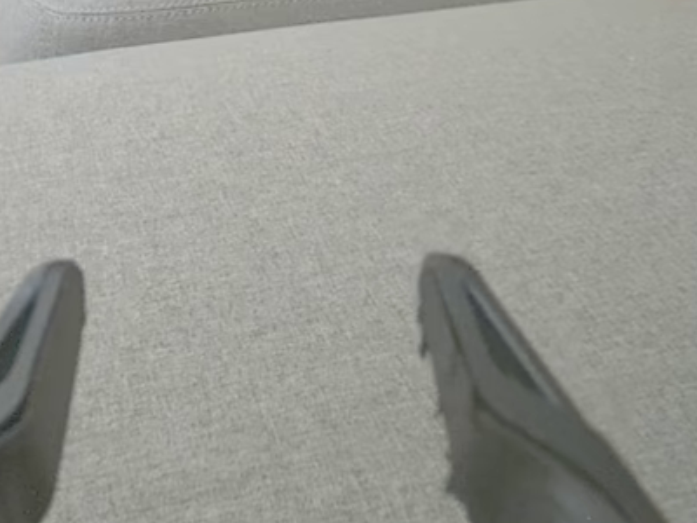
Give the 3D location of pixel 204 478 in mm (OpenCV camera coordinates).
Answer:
(-38, 57, 225)

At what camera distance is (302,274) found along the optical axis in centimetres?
28.8

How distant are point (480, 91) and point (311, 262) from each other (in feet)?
0.49

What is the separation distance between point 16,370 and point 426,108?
0.32m

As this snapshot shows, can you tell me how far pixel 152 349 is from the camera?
0.846 feet

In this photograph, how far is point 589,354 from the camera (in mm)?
267

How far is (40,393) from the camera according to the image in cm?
8.2

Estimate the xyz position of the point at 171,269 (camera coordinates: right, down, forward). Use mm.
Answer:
(-60, 3, 286)

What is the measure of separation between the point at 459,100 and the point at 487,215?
0.09m

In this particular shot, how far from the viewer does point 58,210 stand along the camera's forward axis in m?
0.31

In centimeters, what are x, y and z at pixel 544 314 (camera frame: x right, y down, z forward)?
(6.1, 1.6, 27.9)

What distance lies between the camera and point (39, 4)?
623mm

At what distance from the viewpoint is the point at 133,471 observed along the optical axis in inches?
8.86

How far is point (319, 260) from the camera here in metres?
0.29

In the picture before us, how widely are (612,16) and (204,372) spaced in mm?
353

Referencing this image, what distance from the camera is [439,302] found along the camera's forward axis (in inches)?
3.92
